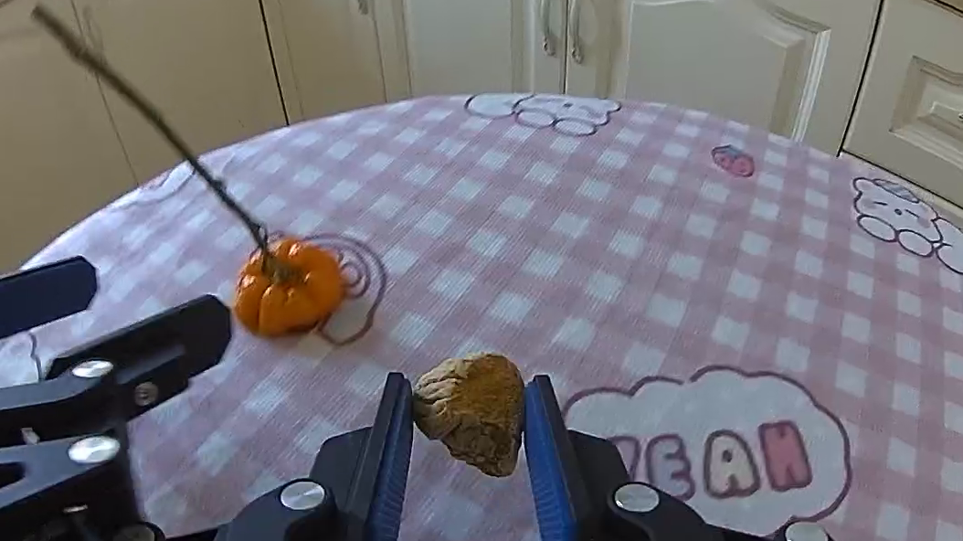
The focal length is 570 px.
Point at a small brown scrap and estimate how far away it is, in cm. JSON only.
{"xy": [468, 399], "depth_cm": 11.9}
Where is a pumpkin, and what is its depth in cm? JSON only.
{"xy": [291, 288], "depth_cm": 18.7}
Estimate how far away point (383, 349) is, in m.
0.183
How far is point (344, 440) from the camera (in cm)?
9.8
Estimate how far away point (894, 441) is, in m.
0.137
